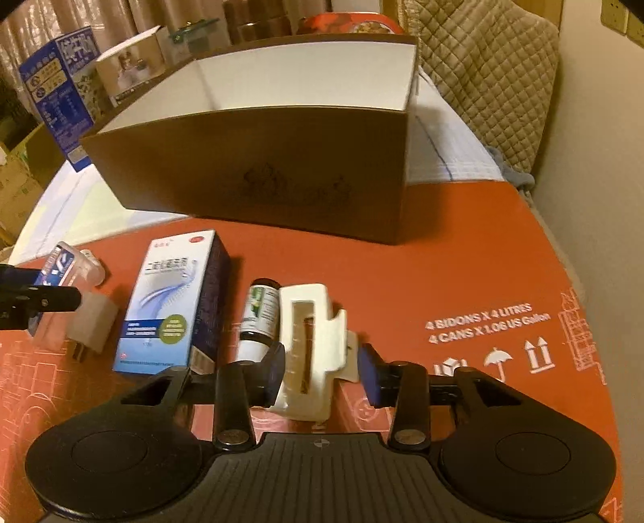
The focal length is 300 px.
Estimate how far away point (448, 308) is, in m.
0.208
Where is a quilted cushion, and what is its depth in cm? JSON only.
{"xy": [490, 55], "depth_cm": 44.5}
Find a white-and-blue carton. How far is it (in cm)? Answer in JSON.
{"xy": [173, 322], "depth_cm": 18.3}
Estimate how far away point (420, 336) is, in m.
0.200
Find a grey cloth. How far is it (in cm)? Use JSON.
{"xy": [522, 180], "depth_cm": 57.2}
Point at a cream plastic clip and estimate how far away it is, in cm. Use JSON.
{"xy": [307, 305], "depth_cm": 18.9}
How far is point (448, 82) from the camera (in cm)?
49.4
